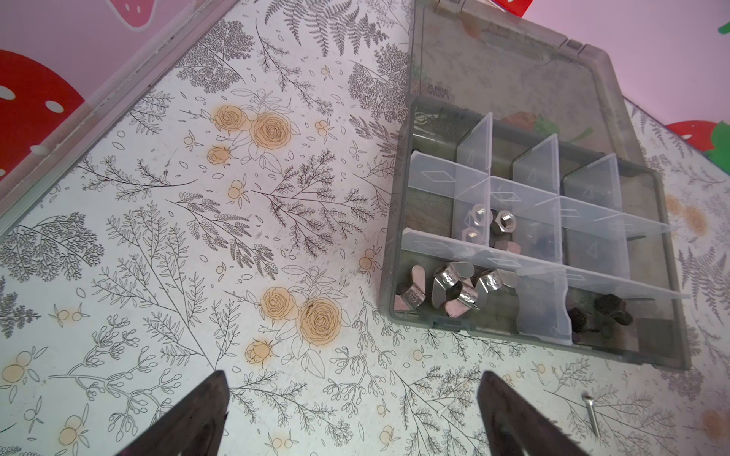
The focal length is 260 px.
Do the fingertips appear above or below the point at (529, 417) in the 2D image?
above
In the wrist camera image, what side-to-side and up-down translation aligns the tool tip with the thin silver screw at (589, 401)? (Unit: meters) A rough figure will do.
right by 0.23 m, down by 0.17 m
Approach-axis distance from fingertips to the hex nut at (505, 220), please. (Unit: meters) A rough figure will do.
0.19 m
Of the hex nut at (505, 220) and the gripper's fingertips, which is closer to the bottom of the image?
the gripper's fingertips
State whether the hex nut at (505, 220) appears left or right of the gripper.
right
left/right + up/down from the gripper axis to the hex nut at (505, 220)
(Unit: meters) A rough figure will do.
right by 0.16 m, down by 0.02 m
